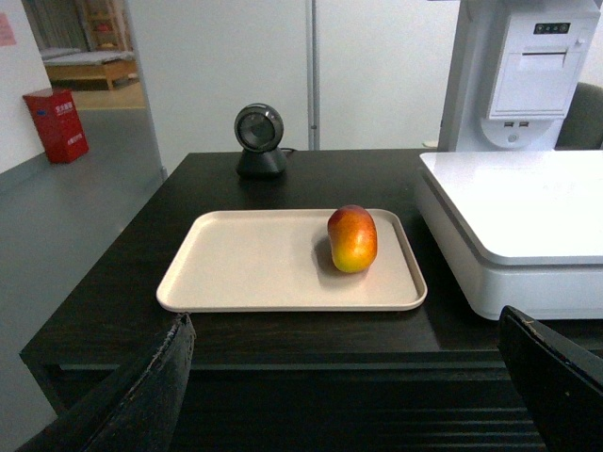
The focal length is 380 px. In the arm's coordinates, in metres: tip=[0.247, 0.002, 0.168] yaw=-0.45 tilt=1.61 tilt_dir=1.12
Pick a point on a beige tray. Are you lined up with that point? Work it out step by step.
Beige tray: pixel (241, 259)
Where the gripper would land, going straight down: below the image
Gap right in the image ≈ -0.097 m
Gap up in the image ≈ 0.339 m
Image right, in the arm's axes = (cos(yaw), sin(yaw)) = (cos(-0.45), sin(-0.45)) = (0.900, -0.435)
Image up, in the arm's axes = (-sin(yaw), cos(yaw)) = (0.435, 0.900)
Move = gap right × image right + gap up × image up = -0.097 × (0.900, -0.435) + 0.339 × (0.435, 0.900) = (0.060, 0.347) m
Goal = tip + move = (0.247, 0.002) + (0.060, 0.347) = (0.307, 0.349) m
Length of the move = √(0.060² + 0.347²) = 0.352 m
Lined up (within 0.02 m)? 0.352 ≥ 0.02, so no
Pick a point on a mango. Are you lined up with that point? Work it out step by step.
Mango: pixel (350, 226)
Where the gripper would land, going straight down: below the image
Gap right in the image ≈ 0.041 m
Gap up in the image ≈ 0.323 m
Image right, in the arm's axes = (cos(yaw), sin(yaw)) = (cos(-0.45), sin(-0.45)) = (0.900, -0.435)
Image up, in the arm's axes = (-sin(yaw), cos(yaw)) = (0.435, 0.900)
Move = gap right × image right + gap up × image up = 0.041 × (0.900, -0.435) + 0.323 × (0.435, 0.900) = (0.177, 0.273) m
Goal = tip + move = (0.247, 0.002) + (0.177, 0.273) = (0.424, 0.275) m
Length of the move = √(0.177² + 0.273²) = 0.325 m
Lined up (within 0.02 m)? 0.325 ≥ 0.02, so no
